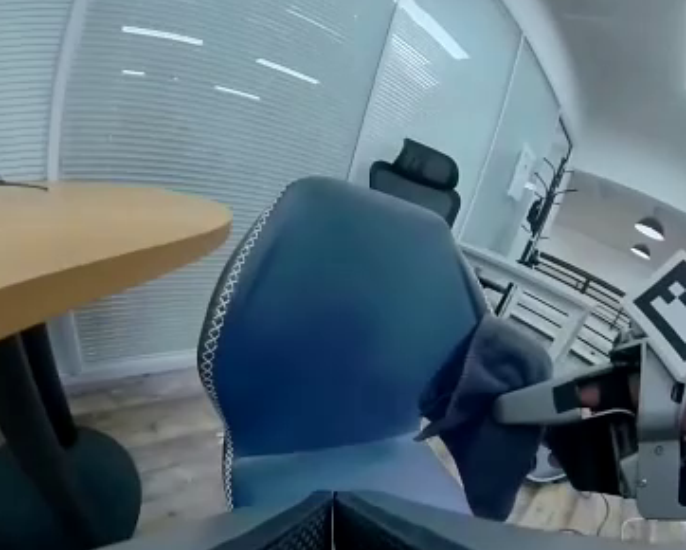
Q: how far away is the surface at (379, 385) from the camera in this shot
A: Approx. 390 millimeters.
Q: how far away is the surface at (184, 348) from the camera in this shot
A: Approx. 1069 millimeters.
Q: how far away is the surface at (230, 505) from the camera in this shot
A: Approx. 264 millimeters.
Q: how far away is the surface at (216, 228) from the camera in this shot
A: Approx. 275 millimeters.
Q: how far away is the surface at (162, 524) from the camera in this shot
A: Approx. 446 millimeters.
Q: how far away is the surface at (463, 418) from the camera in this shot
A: Approx. 210 millimeters.
